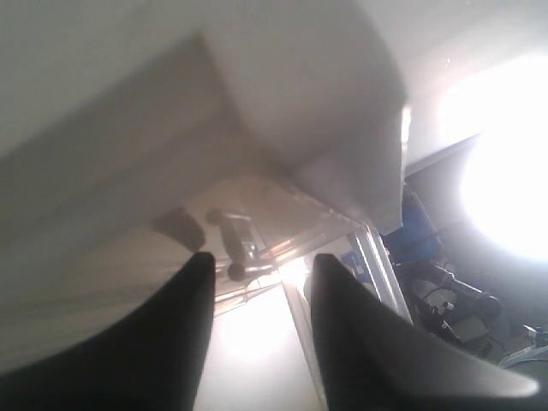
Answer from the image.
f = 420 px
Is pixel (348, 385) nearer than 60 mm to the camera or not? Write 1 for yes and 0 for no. 0
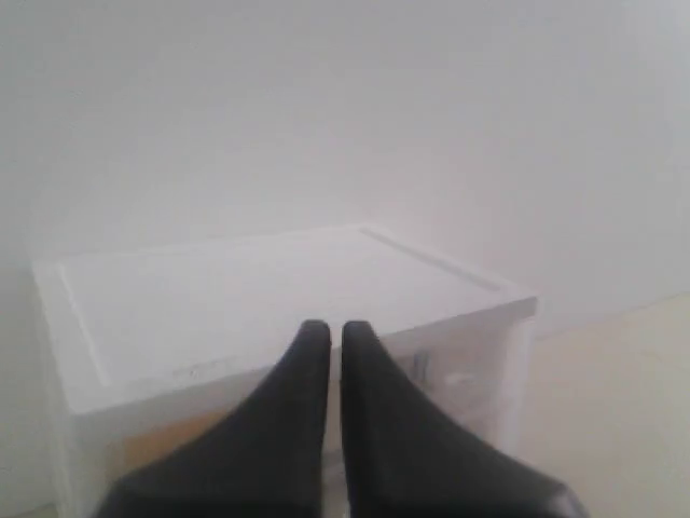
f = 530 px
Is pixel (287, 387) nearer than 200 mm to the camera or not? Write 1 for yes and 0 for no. 1
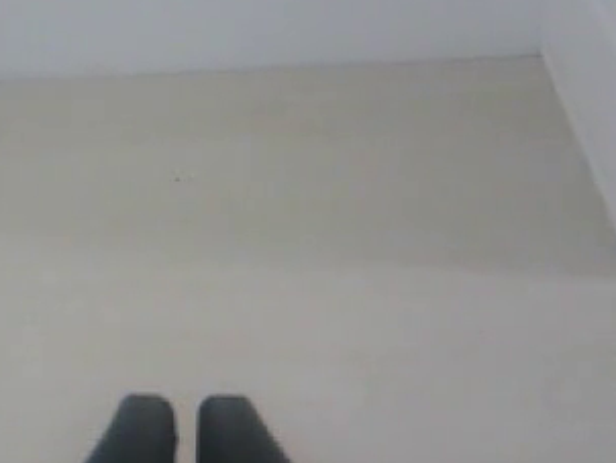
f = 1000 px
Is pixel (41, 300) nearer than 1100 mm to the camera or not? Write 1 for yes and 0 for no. 1
